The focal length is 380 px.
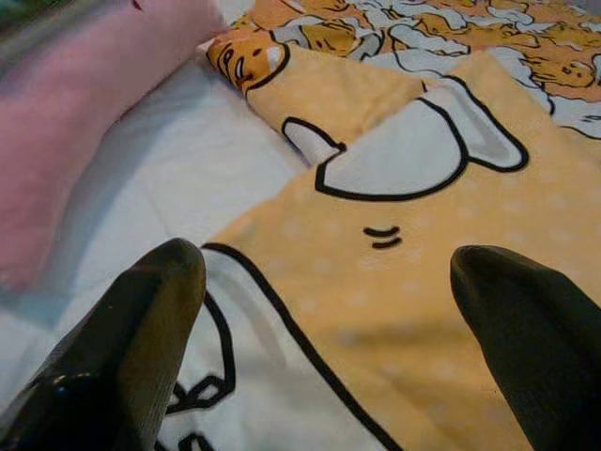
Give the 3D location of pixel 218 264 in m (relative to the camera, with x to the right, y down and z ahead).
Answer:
(-0.049, 0.024, 0.232)

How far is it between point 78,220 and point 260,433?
19.5cm

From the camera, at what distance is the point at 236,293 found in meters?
0.23

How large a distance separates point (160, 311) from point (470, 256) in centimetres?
7.3

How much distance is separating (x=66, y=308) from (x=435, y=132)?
28.1 cm

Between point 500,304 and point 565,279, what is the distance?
1.3cm

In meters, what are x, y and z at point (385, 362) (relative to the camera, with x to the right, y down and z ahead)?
(0.046, 0.073, 0.205)

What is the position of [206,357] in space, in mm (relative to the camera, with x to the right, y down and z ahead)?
(-51, 73, 211)

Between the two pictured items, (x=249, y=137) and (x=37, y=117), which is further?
(x=249, y=137)

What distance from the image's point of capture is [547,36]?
2.447ft

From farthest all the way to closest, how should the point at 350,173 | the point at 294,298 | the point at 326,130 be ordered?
the point at 326,130 → the point at 350,173 → the point at 294,298

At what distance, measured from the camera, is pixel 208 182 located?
0.32 metres

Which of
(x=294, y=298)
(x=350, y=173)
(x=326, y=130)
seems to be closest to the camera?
(x=294, y=298)

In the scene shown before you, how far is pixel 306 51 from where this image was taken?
1.419 ft

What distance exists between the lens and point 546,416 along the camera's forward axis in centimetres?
7.0

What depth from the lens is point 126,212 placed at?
288 mm

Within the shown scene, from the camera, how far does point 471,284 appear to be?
0.306ft

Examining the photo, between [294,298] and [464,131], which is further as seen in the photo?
[464,131]

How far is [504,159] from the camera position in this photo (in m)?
0.27

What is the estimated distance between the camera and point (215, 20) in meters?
0.45

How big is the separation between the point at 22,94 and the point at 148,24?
5.67 inches

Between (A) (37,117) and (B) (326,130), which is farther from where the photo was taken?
(B) (326,130)

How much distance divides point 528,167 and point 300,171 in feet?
0.57
